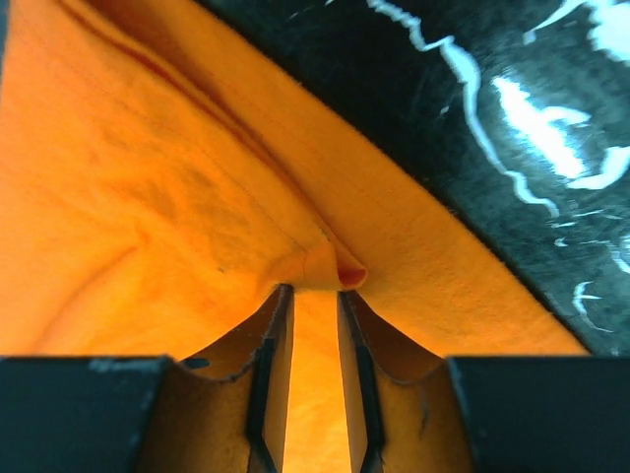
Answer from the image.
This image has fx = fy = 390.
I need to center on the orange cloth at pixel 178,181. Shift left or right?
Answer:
left
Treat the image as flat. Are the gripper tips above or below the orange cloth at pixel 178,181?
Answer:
below
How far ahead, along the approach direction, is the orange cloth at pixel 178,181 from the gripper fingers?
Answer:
about 2.1 cm
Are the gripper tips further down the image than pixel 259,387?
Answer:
no
